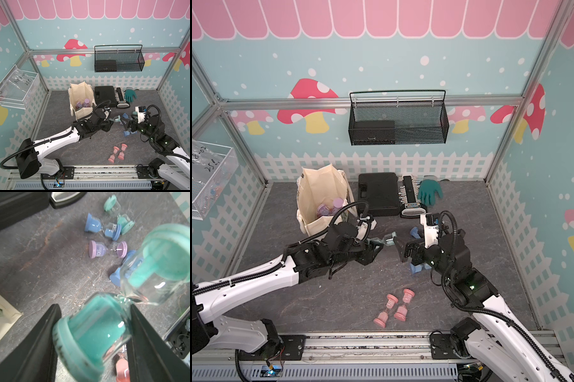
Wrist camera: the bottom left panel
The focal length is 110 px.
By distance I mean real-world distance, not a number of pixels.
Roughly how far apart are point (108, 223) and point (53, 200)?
0.554 ft

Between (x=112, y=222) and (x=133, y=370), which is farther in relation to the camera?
(x=112, y=222)

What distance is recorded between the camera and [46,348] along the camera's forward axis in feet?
0.22

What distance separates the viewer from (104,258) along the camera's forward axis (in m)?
0.31

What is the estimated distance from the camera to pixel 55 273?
0.27m

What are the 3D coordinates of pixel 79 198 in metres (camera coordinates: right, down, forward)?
(-0.049, -0.250, 0.310)

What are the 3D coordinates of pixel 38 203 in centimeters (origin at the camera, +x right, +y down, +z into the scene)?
(-14.3, -19.7, 25.1)

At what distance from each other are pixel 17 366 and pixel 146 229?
45.2 cm

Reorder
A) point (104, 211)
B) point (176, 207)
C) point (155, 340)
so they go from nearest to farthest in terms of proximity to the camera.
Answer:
1. point (155, 340)
2. point (104, 211)
3. point (176, 207)

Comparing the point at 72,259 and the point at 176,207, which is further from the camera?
the point at 176,207

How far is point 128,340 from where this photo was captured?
0.271 ft

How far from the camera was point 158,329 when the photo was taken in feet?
1.13

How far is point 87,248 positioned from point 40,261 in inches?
5.14

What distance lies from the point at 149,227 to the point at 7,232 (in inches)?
17.17

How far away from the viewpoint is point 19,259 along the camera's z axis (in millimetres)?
248

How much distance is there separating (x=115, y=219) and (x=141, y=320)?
1.142 feet

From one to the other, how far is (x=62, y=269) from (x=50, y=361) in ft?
0.76

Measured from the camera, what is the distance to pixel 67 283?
10.91 inches

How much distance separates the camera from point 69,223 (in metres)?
0.29

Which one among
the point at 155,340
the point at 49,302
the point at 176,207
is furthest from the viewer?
the point at 176,207

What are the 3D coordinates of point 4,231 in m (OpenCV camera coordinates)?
(-0.218, -0.125, 0.234)

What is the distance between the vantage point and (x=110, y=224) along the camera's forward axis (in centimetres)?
33.3
